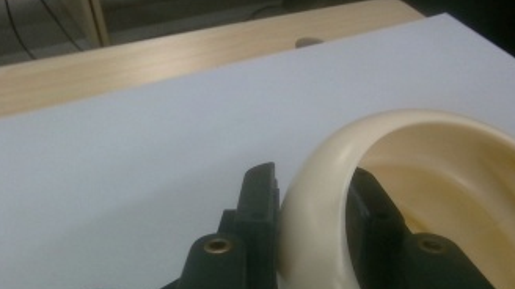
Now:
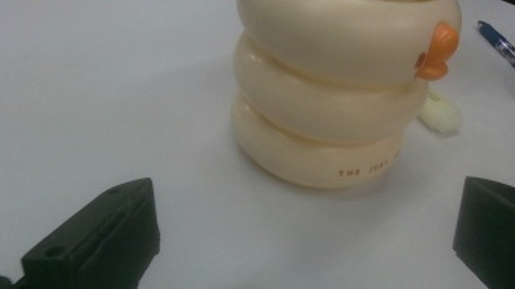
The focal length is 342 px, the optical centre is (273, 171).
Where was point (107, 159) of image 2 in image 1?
out of view
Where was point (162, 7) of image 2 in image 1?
[176, 131]
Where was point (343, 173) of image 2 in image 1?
out of view
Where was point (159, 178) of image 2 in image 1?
out of view
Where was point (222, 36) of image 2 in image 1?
[240, 186]
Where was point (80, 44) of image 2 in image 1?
[82, 211]
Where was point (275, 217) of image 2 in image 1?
out of view
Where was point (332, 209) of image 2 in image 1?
out of view
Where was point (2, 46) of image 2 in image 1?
out of view
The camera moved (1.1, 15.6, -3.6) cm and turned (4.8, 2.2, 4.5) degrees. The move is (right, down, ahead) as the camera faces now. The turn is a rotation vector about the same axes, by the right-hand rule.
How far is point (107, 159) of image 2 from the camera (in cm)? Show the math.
Match in image 1: out of view, so can't triangulate
Depth: about 18.7 cm
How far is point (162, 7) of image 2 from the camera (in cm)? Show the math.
Match in image 1: (176, 131)
Lens distortion: small
Corrected for the turn = (176, 131) rotated by (-4.8, -2.2, -4.5) degrees = (160, 168)
Disparity in y = 168 - 7 = 161 px
Pixels from centre = 168 - 171 = -3 px
Depth = (focal length * move down - pixels from centre * move ahead) / disparity = (342 * 15.6 - (-3) * (-3.6)) / 161 = (5335.2 - 10.8) / 161 = 5324.4 / 161 = 33.1 cm
